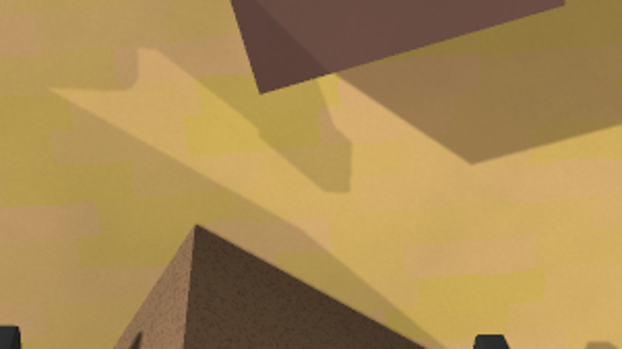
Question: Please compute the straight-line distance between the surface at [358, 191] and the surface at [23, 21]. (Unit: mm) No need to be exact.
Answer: ~81 mm

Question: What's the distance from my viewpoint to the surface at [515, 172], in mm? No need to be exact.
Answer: ~206 mm

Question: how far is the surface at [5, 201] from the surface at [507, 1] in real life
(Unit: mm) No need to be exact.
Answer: ~118 mm

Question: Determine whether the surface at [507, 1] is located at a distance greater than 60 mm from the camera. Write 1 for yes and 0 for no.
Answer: 1

